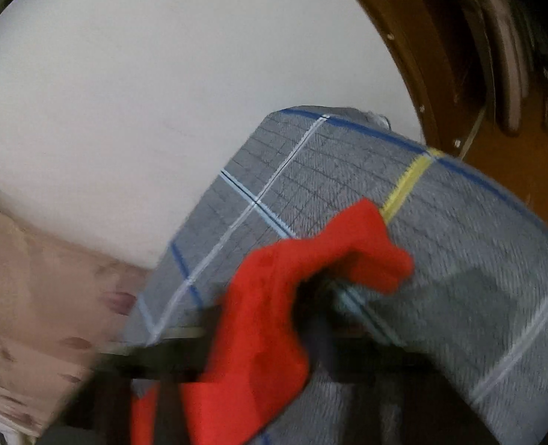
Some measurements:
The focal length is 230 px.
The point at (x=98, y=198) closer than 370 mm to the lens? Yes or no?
Yes.

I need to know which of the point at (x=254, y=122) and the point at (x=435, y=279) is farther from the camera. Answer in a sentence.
Checking the point at (x=254, y=122) against the point at (x=435, y=279), the farther from the camera turns out to be the point at (x=254, y=122).

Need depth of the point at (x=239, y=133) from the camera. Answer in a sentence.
Seen from the camera, the point at (x=239, y=133) lies at a depth of 242 mm.

